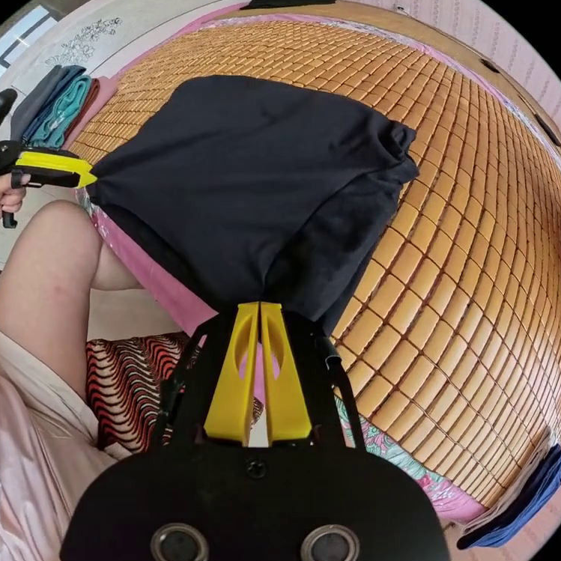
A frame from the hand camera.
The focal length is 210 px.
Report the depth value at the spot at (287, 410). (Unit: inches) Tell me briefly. The camera is separated from the spot at (287, 410) by 2.4 inches.
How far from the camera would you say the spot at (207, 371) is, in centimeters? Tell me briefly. In this image, the depth of the spot at (207, 371) is roughly 7.0 centimeters.
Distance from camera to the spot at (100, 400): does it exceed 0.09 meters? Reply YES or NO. YES
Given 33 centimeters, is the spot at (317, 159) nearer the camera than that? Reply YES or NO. YES
